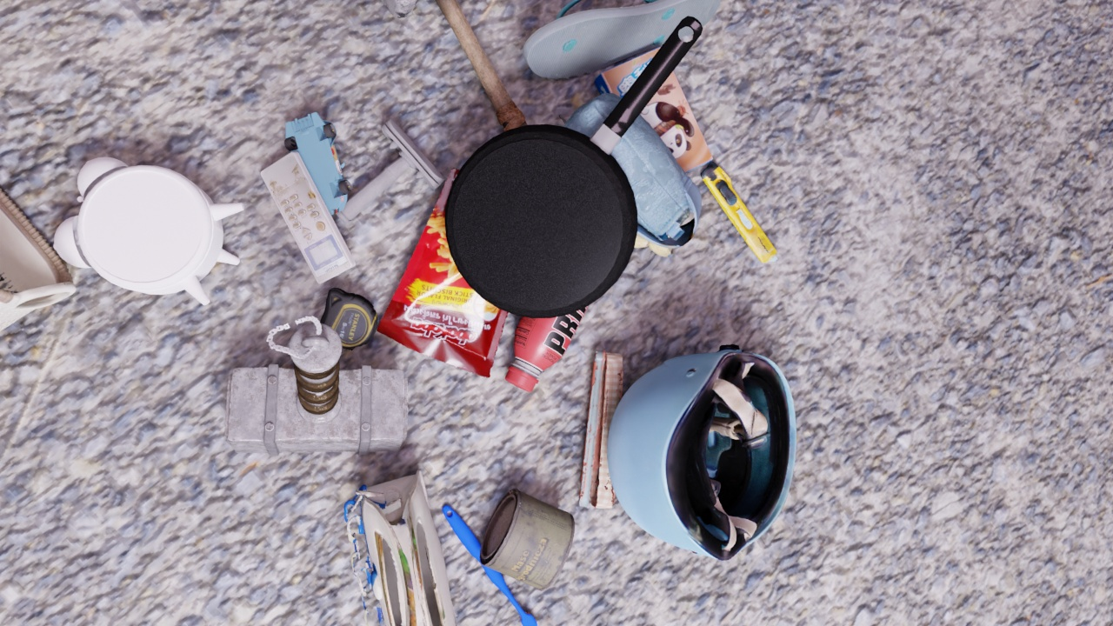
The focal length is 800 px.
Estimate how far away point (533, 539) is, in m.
0.849
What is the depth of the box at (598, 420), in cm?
93.6
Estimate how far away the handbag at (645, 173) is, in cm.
89.2
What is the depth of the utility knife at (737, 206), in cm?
100.6
